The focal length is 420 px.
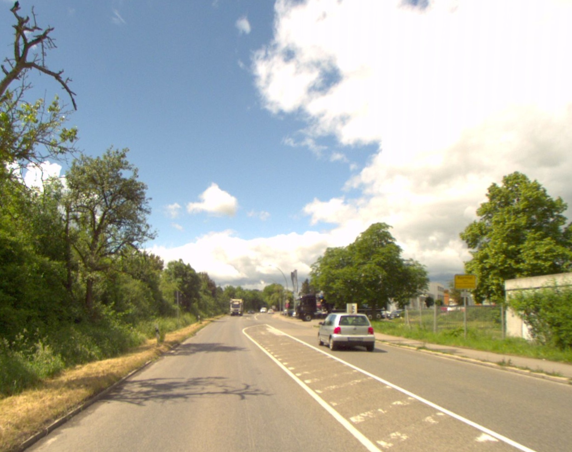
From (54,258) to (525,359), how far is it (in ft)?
59.5

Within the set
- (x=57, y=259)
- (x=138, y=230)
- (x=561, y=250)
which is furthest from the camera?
(x=561, y=250)

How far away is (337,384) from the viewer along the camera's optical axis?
28.9 ft

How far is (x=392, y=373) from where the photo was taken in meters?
10.7

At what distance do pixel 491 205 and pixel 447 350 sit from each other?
2305 centimetres

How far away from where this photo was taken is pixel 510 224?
3402 cm

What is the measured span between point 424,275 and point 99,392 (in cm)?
4283

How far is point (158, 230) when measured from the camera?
64.8 feet

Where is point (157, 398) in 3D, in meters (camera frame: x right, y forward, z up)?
(-2.54, 7.48, -3.33)

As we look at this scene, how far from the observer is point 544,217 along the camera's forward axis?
3490cm

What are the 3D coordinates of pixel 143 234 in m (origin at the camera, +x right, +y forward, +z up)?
(-6.53, 18.52, -0.32)

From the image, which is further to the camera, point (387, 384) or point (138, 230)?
point (138, 230)

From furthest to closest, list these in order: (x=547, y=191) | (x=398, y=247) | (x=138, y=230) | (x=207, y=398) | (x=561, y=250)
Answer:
1. (x=398, y=247)
2. (x=547, y=191)
3. (x=561, y=250)
4. (x=138, y=230)
5. (x=207, y=398)

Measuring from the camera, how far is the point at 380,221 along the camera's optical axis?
45742 millimetres

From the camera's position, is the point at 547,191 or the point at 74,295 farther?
the point at 547,191

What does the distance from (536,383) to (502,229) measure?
26473mm

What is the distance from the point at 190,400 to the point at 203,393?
1.97 ft

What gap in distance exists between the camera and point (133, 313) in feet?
82.2

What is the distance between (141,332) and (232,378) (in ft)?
48.0

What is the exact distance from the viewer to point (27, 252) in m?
12.5

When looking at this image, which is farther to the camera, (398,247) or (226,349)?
(398,247)

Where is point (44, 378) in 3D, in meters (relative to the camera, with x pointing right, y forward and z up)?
(-5.78, 8.77, -3.55)

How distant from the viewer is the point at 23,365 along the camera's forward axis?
9470 mm
